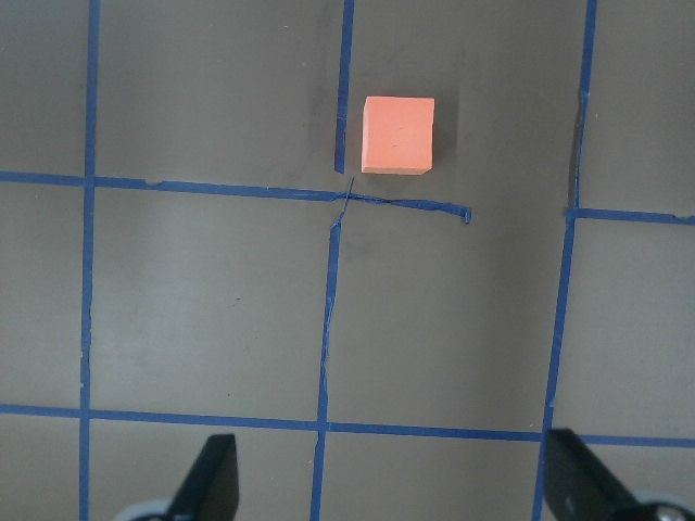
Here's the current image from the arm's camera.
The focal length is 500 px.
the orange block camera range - 43.6 cm.
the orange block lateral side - Right.
